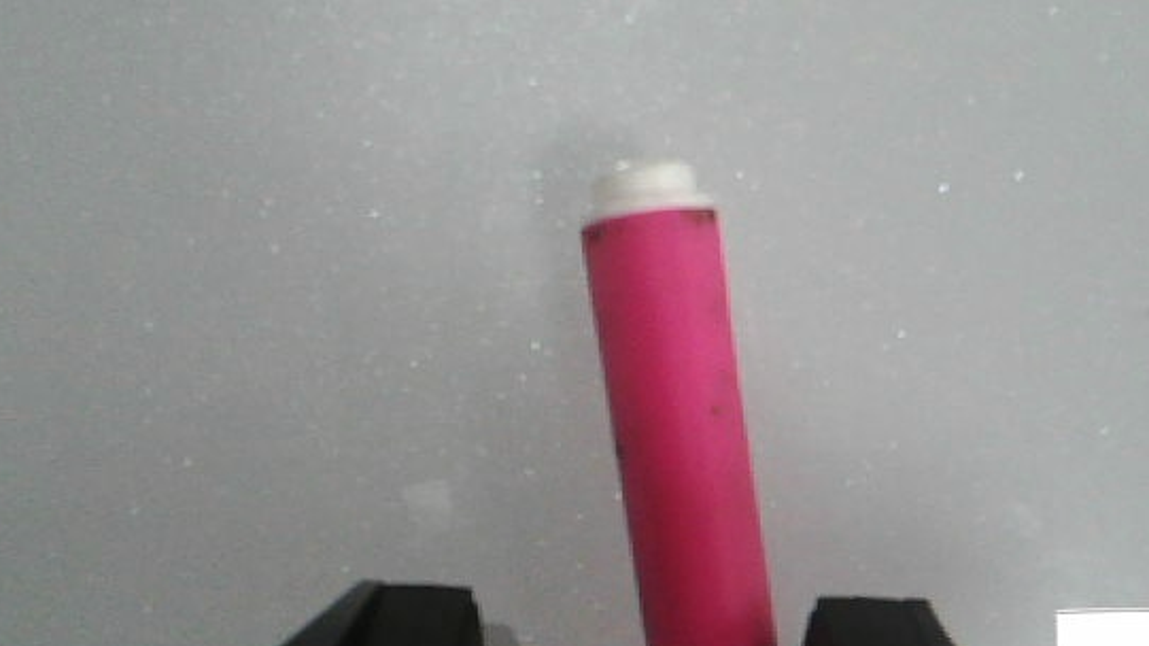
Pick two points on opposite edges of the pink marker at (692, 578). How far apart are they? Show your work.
Physical span ≈ 1.3 cm
Edge pixels: (641, 586), (765, 568)
Span in pixels = √((765 - 641)² + (586 - 568)²) = 125 px
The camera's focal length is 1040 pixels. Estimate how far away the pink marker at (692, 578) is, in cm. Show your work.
Distance from the camera = focal length · physical span / span in pixels = 1040 · 1.3 / 125 = 10.8 cm
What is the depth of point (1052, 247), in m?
0.127
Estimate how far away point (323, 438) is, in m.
0.130
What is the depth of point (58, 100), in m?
0.127
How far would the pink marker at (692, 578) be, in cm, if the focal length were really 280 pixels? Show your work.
Distance from the camera = focal length · physical span / span in pixels = 280 · 1.3 / 125 = 2.9 cm
